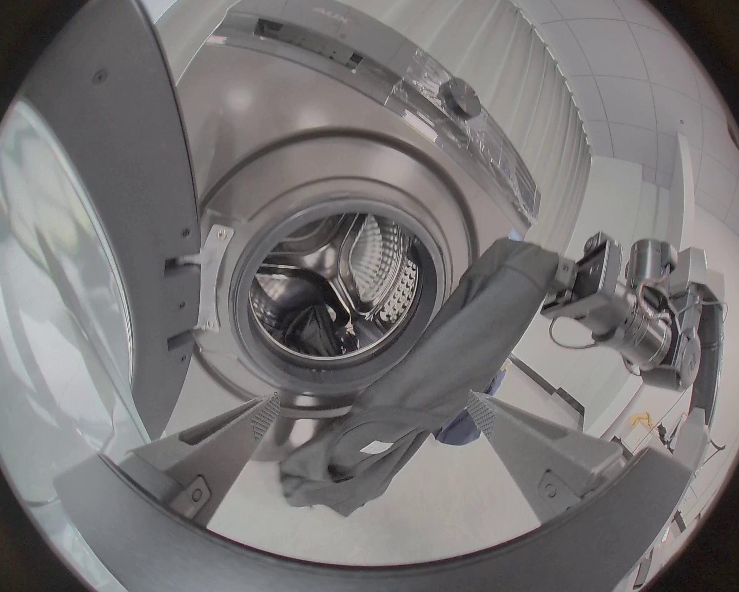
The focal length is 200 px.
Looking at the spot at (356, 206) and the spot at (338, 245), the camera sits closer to the spot at (356, 206).
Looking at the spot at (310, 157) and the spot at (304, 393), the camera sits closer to the spot at (310, 157).
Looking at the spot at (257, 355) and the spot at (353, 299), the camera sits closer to the spot at (257, 355).
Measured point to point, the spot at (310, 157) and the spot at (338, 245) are 12.9 inches apart.
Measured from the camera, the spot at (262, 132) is 5.6 inches away.
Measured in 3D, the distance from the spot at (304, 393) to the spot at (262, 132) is 14.0 inches.
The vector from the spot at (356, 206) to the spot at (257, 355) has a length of 9.1 inches.
